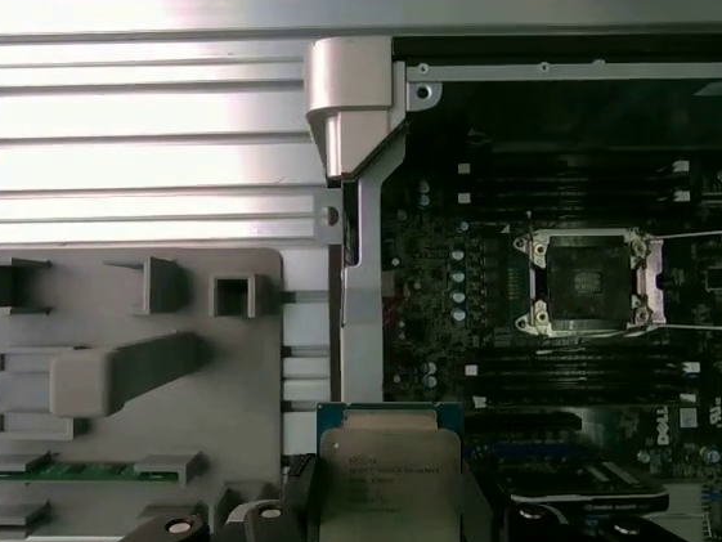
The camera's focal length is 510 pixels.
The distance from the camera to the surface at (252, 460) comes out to 0.365 meters.
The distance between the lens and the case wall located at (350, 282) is 0.219 meters.
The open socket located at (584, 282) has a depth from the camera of 0.354 meters.
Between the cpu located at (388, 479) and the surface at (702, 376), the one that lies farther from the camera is the surface at (702, 376).
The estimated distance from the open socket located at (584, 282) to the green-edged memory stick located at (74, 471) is 0.379 meters.
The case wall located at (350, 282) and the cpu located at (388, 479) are 0.089 meters apart.
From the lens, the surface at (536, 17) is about 0.384 meters away.
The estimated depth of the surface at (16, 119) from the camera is 0.383 meters.
